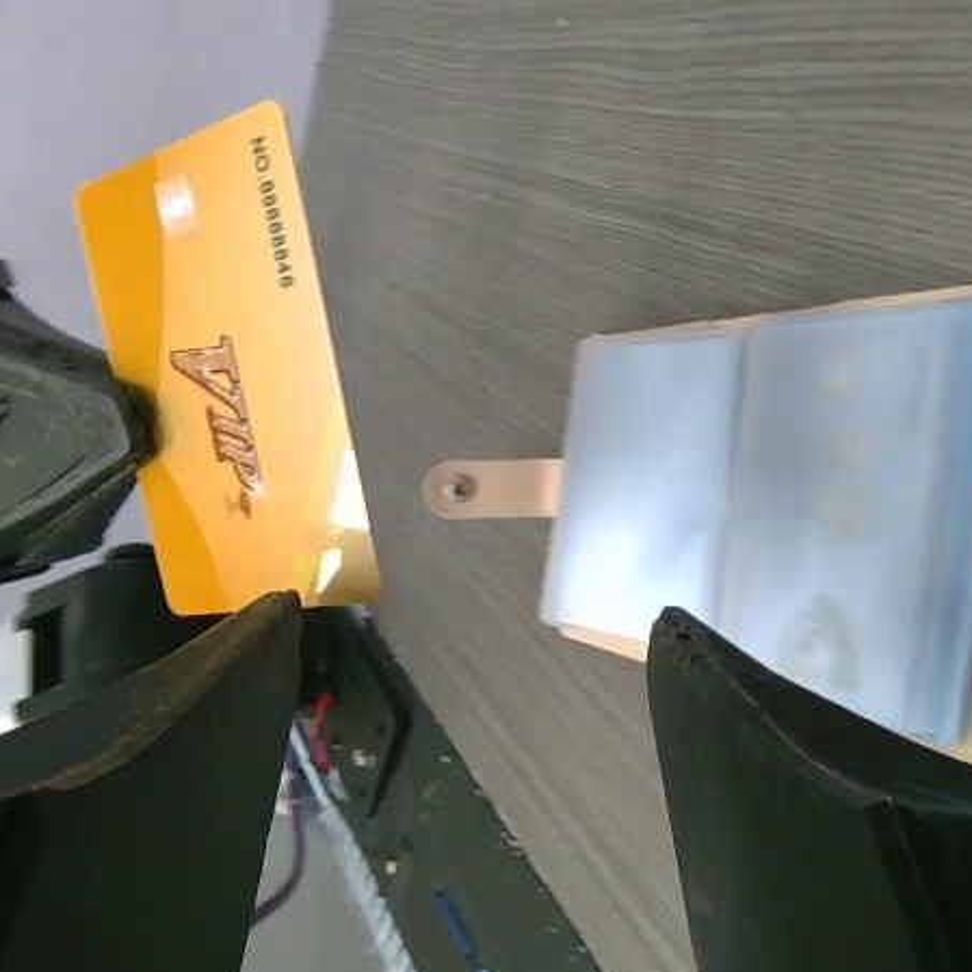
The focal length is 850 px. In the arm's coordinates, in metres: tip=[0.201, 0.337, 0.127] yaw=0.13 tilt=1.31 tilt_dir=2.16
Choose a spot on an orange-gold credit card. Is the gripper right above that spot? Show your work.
Orange-gold credit card: pixel (195, 232)
Where the gripper would land: (837, 633)
Gap right in the image ~ -0.016 m
Gap up in the image ~ 0.068 m
Image right, in the arm's axes = (cos(yaw), sin(yaw)) = (cos(0.13), sin(0.13)) = (0.992, 0.130)
Image up, in the arm's axes = (-sin(yaw), cos(yaw)) = (-0.130, 0.992)
Move = gap right * image right + gap up * image up = -0.016 * (0.992, 0.130) + 0.068 * (-0.130, 0.992) = (-0.025, 0.065) m
New position = tip + move = (0.201, 0.337) + (-0.025, 0.065) = (0.176, 0.402) m
Distance to move = sqrt((-0.025)**2 + 0.065**2) = 0.070 m
Lined up (within 0.02 m)? 0.070 >= 0.02, so no
